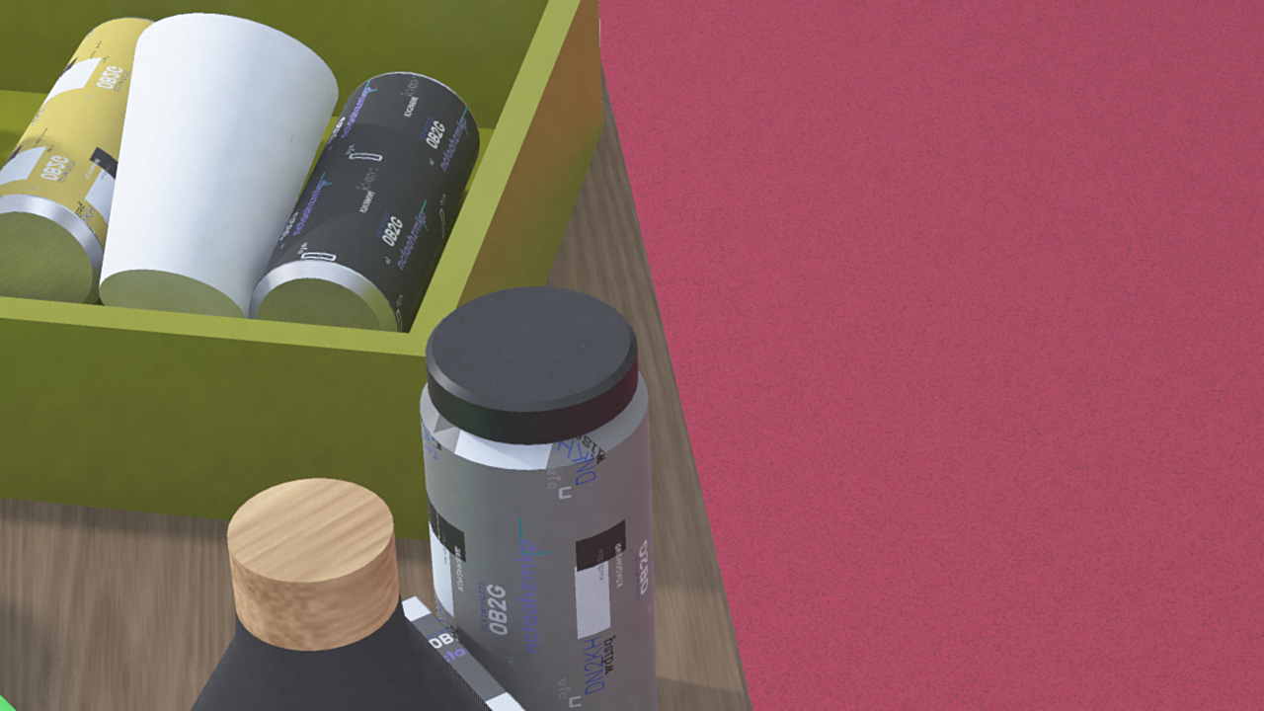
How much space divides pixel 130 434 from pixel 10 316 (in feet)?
0.183

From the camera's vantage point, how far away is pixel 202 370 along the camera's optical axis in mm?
1070

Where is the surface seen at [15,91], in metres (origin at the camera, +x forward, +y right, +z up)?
(1.328, -0.246, 0.105)

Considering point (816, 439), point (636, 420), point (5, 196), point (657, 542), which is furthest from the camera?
point (816, 439)

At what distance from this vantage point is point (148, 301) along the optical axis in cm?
114.7

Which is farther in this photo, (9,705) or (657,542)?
(657,542)

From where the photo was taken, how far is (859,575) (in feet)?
7.167

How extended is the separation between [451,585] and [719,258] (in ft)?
5.060

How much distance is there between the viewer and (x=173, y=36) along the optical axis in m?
1.163

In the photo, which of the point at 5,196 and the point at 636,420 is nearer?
the point at 636,420

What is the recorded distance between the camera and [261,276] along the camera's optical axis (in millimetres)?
1146

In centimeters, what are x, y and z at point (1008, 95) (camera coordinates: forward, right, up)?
(266.9, 30.2, 20.9)

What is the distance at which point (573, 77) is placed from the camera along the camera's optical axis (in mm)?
1230

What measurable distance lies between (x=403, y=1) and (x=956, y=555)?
1.013 m

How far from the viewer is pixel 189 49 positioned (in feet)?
3.796

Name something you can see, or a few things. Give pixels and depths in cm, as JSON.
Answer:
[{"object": "cup", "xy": [210, 162], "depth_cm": 114.0}, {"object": "can", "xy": [372, 208], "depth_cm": 115.8}]

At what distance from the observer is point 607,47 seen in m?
2.746

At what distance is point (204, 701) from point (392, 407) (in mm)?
444
